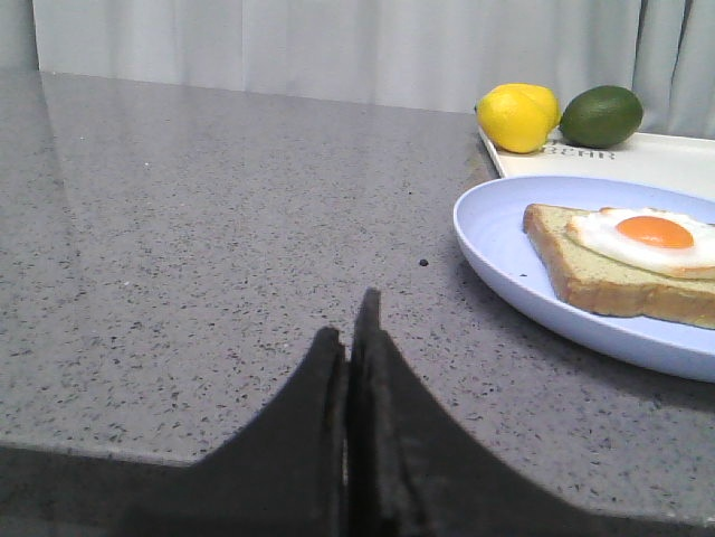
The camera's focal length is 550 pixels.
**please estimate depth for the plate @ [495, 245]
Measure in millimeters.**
Estimated at 353 mm.

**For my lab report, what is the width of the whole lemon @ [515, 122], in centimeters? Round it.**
I'd say 8 cm.

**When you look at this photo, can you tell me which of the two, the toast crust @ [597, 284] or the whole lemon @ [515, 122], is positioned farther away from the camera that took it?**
The whole lemon is further away.

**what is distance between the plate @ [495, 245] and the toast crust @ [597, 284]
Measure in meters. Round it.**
About 0.08 m.

